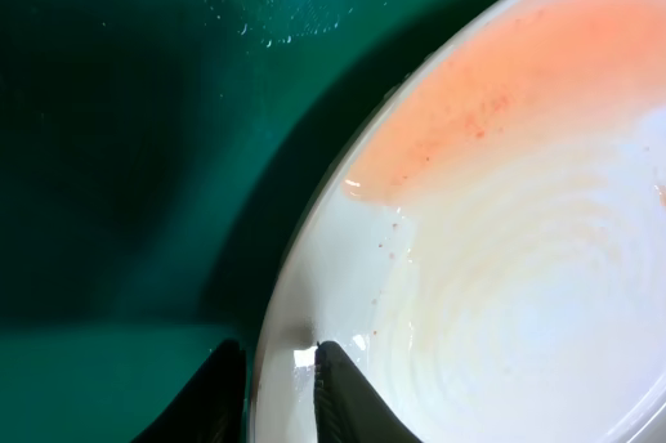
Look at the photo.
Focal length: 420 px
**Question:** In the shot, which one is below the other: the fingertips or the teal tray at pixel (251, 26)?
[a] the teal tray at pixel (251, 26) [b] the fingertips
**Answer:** [b] the fingertips

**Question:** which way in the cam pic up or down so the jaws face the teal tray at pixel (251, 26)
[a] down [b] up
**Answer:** [b] up

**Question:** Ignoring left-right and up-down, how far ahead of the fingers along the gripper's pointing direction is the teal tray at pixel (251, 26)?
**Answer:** 15 mm

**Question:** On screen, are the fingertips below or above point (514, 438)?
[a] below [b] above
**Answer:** [b] above

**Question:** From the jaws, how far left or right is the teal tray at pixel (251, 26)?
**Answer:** left: 4 mm

